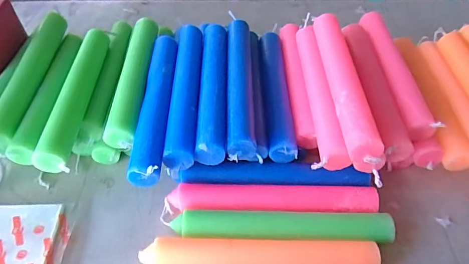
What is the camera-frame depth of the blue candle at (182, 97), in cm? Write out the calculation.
Opposite edges: (188, 25), (178, 169)
Real span across the line of sight ≈ 15.7 cm
Apparent span = sqrt((188 - 178)^2 + (169 - 25)^2) = 144 px
Focal length ≈ 370 px
Distance = focal length * real span / apparent span = 370 * 15.7 / 144 = 40.3 cm
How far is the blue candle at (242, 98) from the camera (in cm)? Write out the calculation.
Opposite edges: (242, 20), (242, 159)
Real span across the line of sight ≈ 15.3 cm
Apparent span = 159 - 20 = 139 px
Distance = focal length * real span / apparent span = 370 * 15.3 / 139 = 40.7 cm
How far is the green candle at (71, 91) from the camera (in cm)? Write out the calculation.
Opposite edges: (94, 28), (47, 172)
Real span across the line of sight ≈ 15.7 cm
Apparent span = sqrt((94 - 47)^2 + (172 - 28)^2) = 151 px
Distance = focal length * real span / apparent span = 370 * 15.7 / 151 = 38.5 cm
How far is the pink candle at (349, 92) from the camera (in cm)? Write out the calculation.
Opposite edges: (320, 15), (372, 170)
Real span across the line of sight ≈ 16.3 cm
Apparent span = sqrt((372 - 320)^2 + (170 - 15)^2) = 163 px
Distance = focal length * real span / apparent span = 370 * 16.3 / 163 = 37.0 cm
